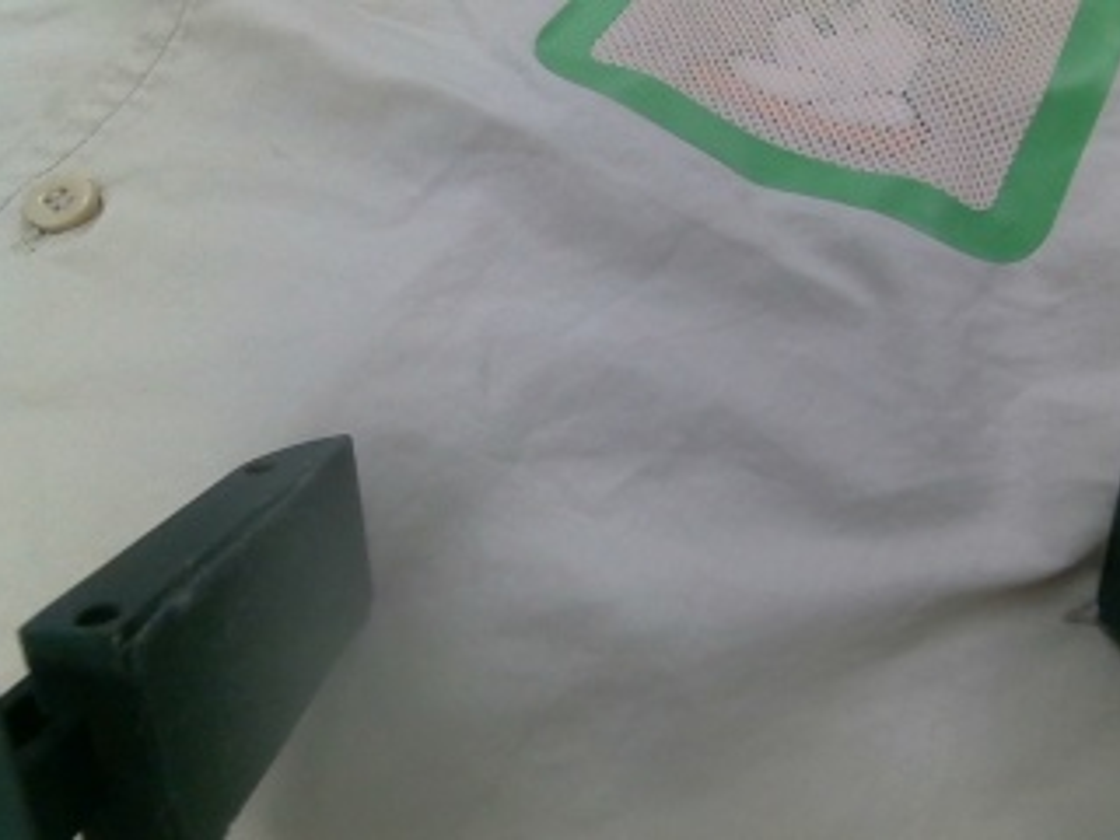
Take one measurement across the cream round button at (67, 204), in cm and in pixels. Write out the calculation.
Physical size ≈ 1.1 cm
Edge pixels: (26, 204), (99, 204)
Size in pixels = 99 − 26 = 73 px
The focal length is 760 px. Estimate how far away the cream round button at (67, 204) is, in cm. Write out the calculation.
Distance from the camera = focal length × physical size / size in pixels = 760 × 1.1 / 73 = 11.5 cm
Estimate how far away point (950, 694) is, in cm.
8.9
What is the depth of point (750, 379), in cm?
10.5
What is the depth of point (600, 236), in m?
0.116
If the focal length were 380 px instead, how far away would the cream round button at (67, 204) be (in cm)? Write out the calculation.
Distance from the camera = focal length × physical size / size in pixels = 380 × 1.1 / 73 = 5.7 cm
